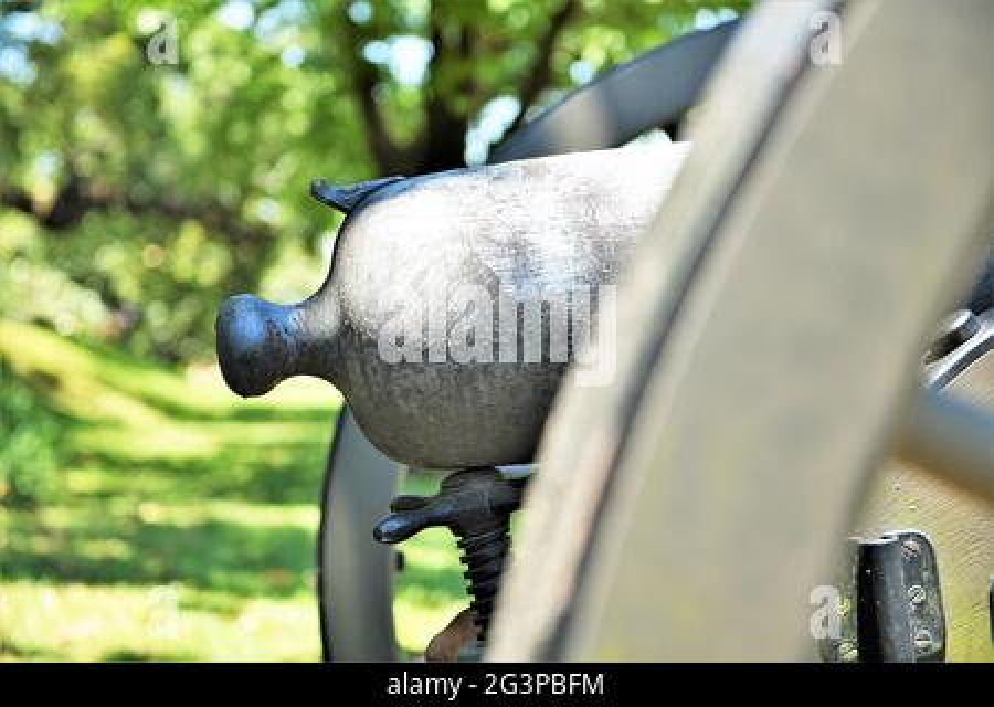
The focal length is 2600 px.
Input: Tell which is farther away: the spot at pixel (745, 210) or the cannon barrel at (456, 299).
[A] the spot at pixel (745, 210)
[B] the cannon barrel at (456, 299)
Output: B
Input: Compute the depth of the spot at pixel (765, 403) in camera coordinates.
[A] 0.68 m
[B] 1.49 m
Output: B
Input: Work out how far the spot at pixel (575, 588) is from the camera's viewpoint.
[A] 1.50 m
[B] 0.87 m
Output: A
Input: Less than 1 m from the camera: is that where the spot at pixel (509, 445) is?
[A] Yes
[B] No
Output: B
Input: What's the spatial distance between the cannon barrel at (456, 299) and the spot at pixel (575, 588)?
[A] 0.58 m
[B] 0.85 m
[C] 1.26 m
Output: B
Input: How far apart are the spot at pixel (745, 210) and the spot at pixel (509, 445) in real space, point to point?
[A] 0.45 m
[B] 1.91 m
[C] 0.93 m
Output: C
